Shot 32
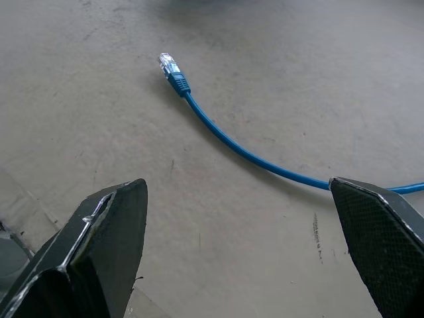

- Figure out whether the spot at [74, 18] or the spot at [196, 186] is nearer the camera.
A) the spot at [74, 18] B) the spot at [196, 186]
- B
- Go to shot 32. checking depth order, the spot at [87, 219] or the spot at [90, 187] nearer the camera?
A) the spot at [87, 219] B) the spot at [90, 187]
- A
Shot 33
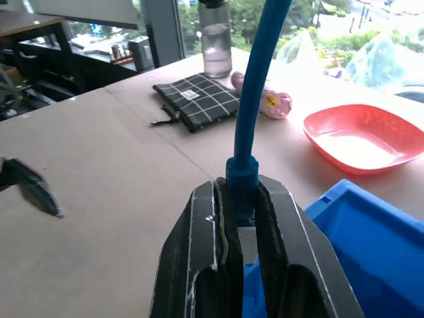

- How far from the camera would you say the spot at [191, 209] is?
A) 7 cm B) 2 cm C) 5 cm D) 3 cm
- A
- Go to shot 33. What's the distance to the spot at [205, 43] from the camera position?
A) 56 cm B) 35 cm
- A
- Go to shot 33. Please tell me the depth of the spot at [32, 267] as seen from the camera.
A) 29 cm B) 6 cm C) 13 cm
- A
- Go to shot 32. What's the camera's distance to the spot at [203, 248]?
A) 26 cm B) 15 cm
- B
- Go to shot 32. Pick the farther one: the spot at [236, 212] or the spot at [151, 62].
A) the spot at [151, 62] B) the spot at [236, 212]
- A
